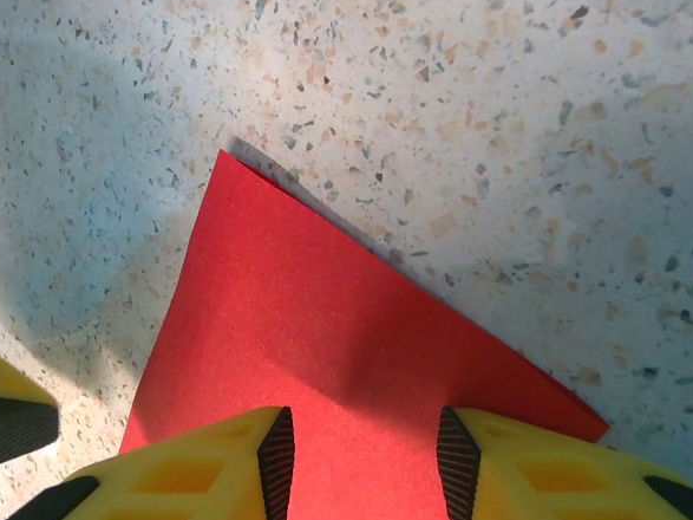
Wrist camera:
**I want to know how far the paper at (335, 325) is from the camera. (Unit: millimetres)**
About 101 millimetres from the camera.

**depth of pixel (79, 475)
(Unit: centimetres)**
Around 6.6 centimetres.

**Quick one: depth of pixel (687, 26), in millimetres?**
That's 63 millimetres.

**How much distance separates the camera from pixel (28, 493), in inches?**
The depth is 7.6 inches.

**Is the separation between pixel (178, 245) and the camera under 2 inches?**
no

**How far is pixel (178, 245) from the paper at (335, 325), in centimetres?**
Approximately 5.0 centimetres.

